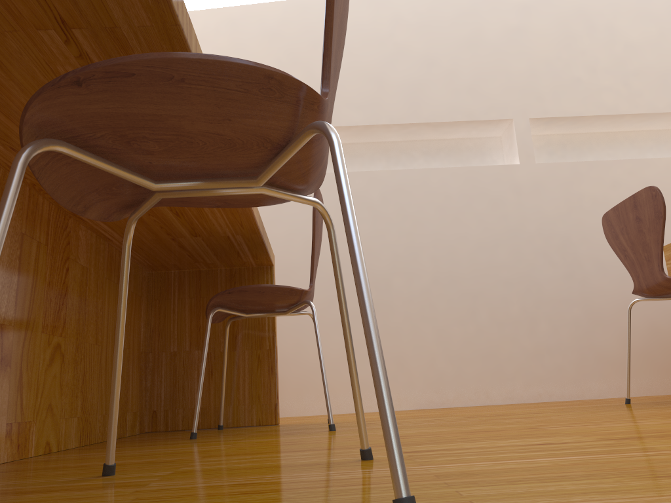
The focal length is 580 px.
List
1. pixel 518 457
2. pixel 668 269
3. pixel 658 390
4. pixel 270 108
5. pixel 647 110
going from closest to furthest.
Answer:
1. pixel 270 108
2. pixel 518 457
3. pixel 668 269
4. pixel 658 390
5. pixel 647 110

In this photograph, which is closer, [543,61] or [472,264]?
[472,264]

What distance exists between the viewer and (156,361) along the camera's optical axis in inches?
79.5

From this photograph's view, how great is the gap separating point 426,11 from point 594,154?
4.09ft

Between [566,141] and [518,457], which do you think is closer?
[518,457]

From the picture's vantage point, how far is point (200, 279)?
82.3 inches

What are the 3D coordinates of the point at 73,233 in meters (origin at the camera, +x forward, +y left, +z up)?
(1.46, 0.66, 0.05)

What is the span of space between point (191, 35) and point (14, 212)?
63 cm

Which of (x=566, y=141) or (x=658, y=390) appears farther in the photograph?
(x=566, y=141)

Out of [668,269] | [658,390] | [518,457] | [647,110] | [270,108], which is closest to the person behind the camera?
[270,108]

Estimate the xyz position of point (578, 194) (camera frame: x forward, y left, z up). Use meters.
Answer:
(3.01, -1.26, 0.30)

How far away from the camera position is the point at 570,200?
300cm

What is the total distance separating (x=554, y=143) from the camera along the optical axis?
10.9 ft

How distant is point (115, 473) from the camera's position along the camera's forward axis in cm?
81

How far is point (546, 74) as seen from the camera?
318 centimetres

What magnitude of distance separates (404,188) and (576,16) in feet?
4.70

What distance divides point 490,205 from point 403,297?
0.67 meters

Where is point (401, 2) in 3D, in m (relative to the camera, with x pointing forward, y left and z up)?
(3.27, -0.37, 1.40)

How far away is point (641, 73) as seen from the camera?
10.5 feet

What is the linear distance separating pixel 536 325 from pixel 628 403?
806 millimetres

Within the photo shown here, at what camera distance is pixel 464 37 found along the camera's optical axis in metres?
3.22

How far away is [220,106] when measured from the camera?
1.82ft

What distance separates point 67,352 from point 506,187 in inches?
90.6
